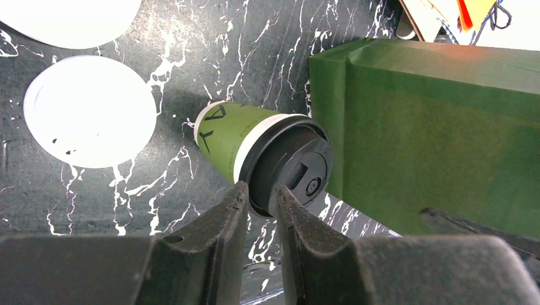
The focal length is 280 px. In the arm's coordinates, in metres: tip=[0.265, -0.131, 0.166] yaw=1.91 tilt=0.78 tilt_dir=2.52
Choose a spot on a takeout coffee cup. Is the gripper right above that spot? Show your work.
Takeout coffee cup: at (267, 149)
Spot straight below the gripper: (160, 117)
Error right in the image: about 0.032 m
Error up in the image: about 0.001 m
Image right, in the arm's axes = (cos(yaw), sin(yaw)) = (cos(1.91), sin(1.91)) = (-0.333, 0.943)
Image up, in the arm's axes = (-sin(yaw), cos(yaw)) = (-0.943, -0.333)
Move = error right * image right + error up * image up = 0.032 * (-0.333, 0.943) + 0.001 * (-0.943, -0.333) = (-0.012, 0.030) m
Goal = tip + move = (0.265, -0.131) + (-0.012, 0.030) = (0.253, -0.101) m
Distance to move = sqrt((-0.012)^2 + 0.030^2) = 0.032 m
Lined up (within 0.02 m)? 0.032 >= 0.02, so no
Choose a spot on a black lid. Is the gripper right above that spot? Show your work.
Black lid: at (289, 160)
Spot straight below the gripper: (160, 117)
Error right in the image: about 0.039 m
Error up in the image: about -0.004 m
Image right, in the arm's axes = (cos(yaw), sin(yaw)) = (cos(1.91), sin(1.91)) = (-0.333, 0.943)
Image up, in the arm's axes = (-sin(yaw), cos(yaw)) = (-0.943, -0.333)
Move = error right * image right + error up * image up = 0.039 * (-0.333, 0.943) + (-0.004) * (-0.943, -0.333) = (-0.009, 0.038) m
Goal = tip + move = (0.265, -0.131) + (-0.009, 0.038) = (0.256, -0.093) m
Distance to move = sqrt((-0.009)^2 + 0.038^2) = 0.039 m
Lined up (within 0.02 m)? 0.039 >= 0.02, so no
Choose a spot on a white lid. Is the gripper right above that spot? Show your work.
White lid: at (88, 105)
Spot straight below the gripper: (160, 117)
Error right in the image: about -0.055 m
Error up in the image: about 0.025 m
Image right, in the arm's axes = (cos(yaw), sin(yaw)) = (cos(1.91), sin(1.91)) = (-0.333, 0.943)
Image up, in the arm's axes = (-sin(yaw), cos(yaw)) = (-0.943, -0.333)
Move = error right * image right + error up * image up = -0.055 * (-0.333, 0.943) + 0.025 * (-0.943, -0.333) = (-0.005, -0.060) m
Goal = tip + move = (0.265, -0.131) + (-0.005, -0.060) = (0.260, -0.191) m
Distance to move = sqrt((-0.005)^2 + (-0.060)^2) = 0.060 m
Lined up (within 0.02 m)? 0.060 >= 0.02, so no
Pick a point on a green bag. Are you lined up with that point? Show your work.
Green bag: at (426, 107)
Spot straight below the gripper: (160, 117)
Error right in the image: about 0.186 m
Error up in the image: about 0.012 m
Image right, in the arm's axes = (cos(yaw), sin(yaw)) = (cos(1.91), sin(1.91)) = (-0.333, 0.943)
Image up, in the arm's axes = (-sin(yaw), cos(yaw)) = (-0.943, -0.333)
Move = error right * image right + error up * image up = 0.186 * (-0.333, 0.943) + 0.012 * (-0.943, -0.333) = (-0.073, 0.171) m
Goal = tip + move = (0.265, -0.131) + (-0.073, 0.171) = (0.192, 0.040) m
Distance to move = sqrt((-0.073)^2 + 0.171^2) = 0.186 m
Lined up (within 0.02 m)? 0.186 >= 0.02, so no
